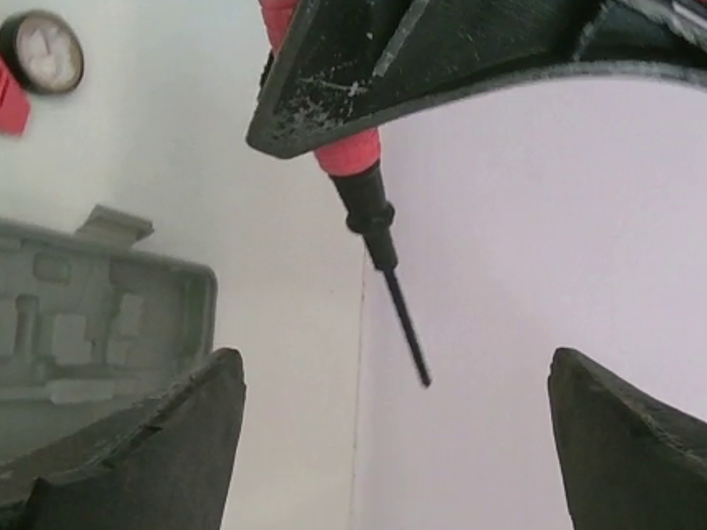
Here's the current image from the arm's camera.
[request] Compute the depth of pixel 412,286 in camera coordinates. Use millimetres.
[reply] 720 mm
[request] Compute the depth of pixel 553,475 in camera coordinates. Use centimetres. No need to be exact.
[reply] 62 cm
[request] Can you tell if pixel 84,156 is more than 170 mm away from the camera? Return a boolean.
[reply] true
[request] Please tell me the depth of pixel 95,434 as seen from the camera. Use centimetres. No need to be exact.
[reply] 10 cm
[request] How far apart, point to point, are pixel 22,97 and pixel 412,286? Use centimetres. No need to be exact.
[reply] 46 cm
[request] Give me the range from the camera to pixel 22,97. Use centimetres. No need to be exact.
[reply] 34 cm
